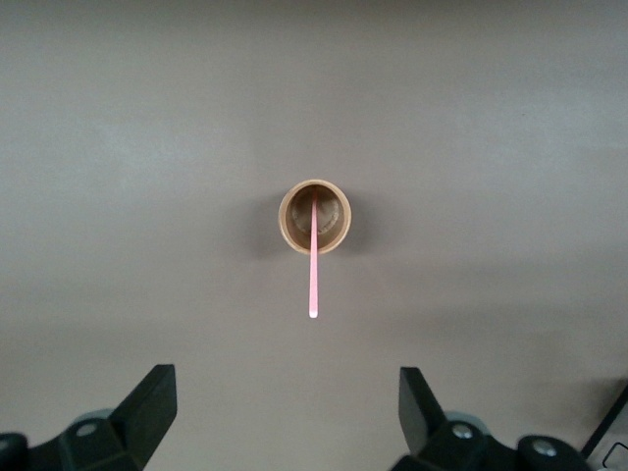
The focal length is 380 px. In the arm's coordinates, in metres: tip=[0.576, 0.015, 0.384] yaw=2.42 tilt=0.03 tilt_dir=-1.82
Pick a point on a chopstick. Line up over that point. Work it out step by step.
Chopstick: pixel (314, 270)
Where the gripper would land: (310, 255)
Offset right in the picture ~ 0.007 m
Offset up in the picture ~ 0.005 m, ignoring height (the point only appears below the landing spot because of the viewpoint)
Picture right, in the arm's axes = (cos(yaw), sin(yaw)) = (cos(2.42), sin(2.42)) = (-0.751, 0.661)
Picture up, in the arm's axes = (-sin(yaw), cos(yaw)) = (-0.661, -0.751)
Move = offset right * picture right + offset up * picture up = 0.007 * (-0.751, 0.661) + 0.005 * (-0.661, -0.751) = (-0.009, 0.001) m
Target = tip + move = (0.576, 0.015) + (-0.009, 0.001) = (0.567, 0.016) m
Length of the move = sqrt((-0.009)**2 + 0.001**2) = 0.009 m
Lined up before moving (within 0.02 m)? 0.009 < 0.02, so yes
